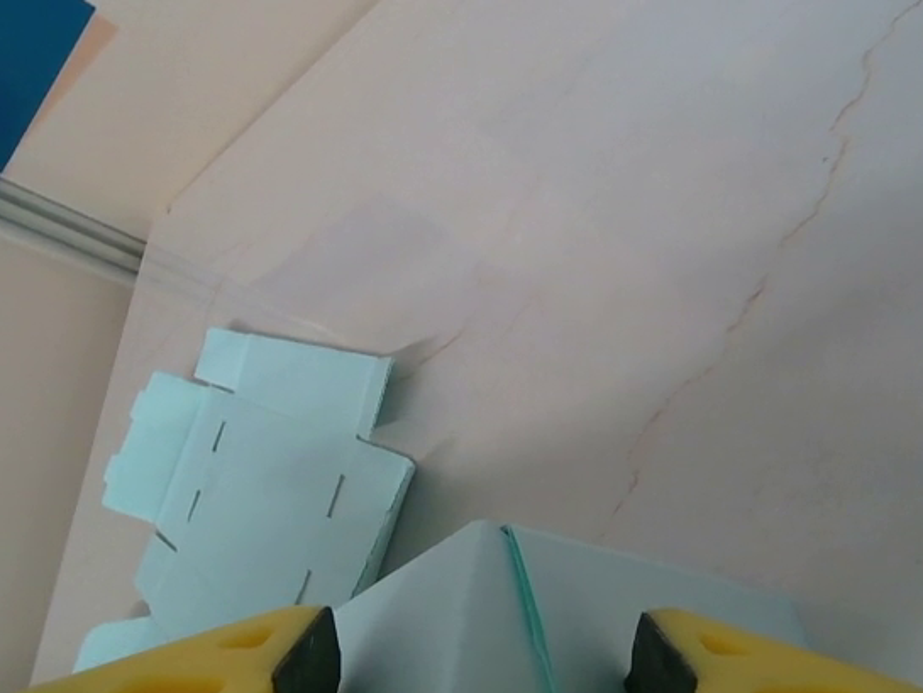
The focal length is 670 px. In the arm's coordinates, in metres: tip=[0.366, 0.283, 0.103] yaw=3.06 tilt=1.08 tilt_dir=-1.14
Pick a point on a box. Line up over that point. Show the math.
Box: at (500, 644)
Where the gripper would land: (487, 644)
Offset right in the picture ~ 0.006 m
Offset up in the picture ~ -0.001 m
Picture right, in the arm's axes = (cos(yaw), sin(yaw)) = (cos(3.06), sin(3.06)) = (-0.997, 0.082)
Picture up, in the arm's axes = (-sin(yaw), cos(yaw)) = (-0.082, -0.997)
Move = offset right * picture right + offset up * picture up = 0.006 * (-0.997, 0.082) + (-0.001) * (-0.082, -0.997) = (-0.006, 0.001) m
New position = tip + move = (0.366, 0.283) + (-0.006, 0.001) = (0.360, 0.284) m
Distance to move = sqrt((-0.006)**2 + 0.001**2) = 0.006 m
Lined up before moving (within 0.02 m)? 0.006 < 0.02, so yes
